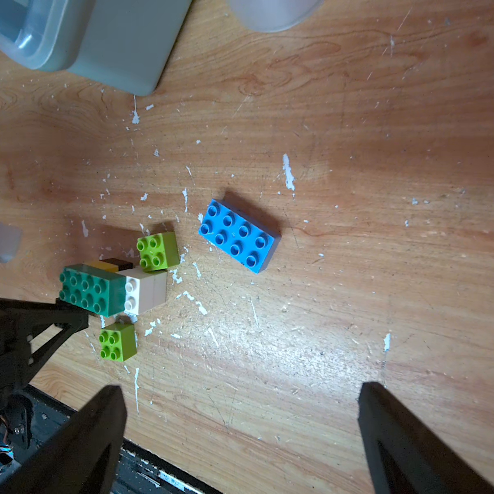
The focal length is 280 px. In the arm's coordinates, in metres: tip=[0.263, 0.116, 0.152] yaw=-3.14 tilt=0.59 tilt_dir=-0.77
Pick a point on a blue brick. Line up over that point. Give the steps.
Blue brick: at (248, 242)
Going straight down, the gripper lands at: (318, 299)
Error right in the image ≈ -0.053 m
Error up in the image ≈ 0.042 m
Image right, in the arm's axes = (cos(yaw), sin(yaw)) = (cos(-3.14), sin(-3.14)) = (-1.000, -0.002)
Image up, in the arm's axes = (-sin(yaw), cos(yaw)) = (0.002, -1.000)
Move = error right × image right + error up × image up = -0.053 × (-1.000, -0.002) + 0.042 × (0.002, -1.000) = (0.053, -0.042) m
New position = tip + move = (0.263, 0.116) + (0.053, -0.042) = (0.316, 0.074) m
Distance to move = √(0.053² + (-0.042)²) = 0.068 m
Lined up before the move (within 0.02 m)? 0.068 ≥ 0.02, so no
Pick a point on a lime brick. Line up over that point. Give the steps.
Lime brick: at (116, 338)
Going straight down, the gripper lands at: (318, 299)
Error right in the image ≈ -0.204 m
Error up in the image ≈ -0.059 m
Image right, in the arm's axes = (cos(yaw), sin(yaw)) = (cos(-3.14), sin(-3.14)) = (-1.000, -0.002)
Image up, in the arm's axes = (-sin(yaw), cos(yaw)) = (0.002, -1.000)
Move = error right × image right + error up × image up = -0.204 × (-1.000, -0.002) + (-0.059) × (0.002, -1.000) = (0.204, 0.059) m
New position = tip + move = (0.263, 0.116) + (0.204, 0.059) = (0.467, 0.175) m
Distance to move = √(0.204² + 0.059²) = 0.212 m
Lined up before the move (within 0.02 m)? 0.212 ≥ 0.02, so no
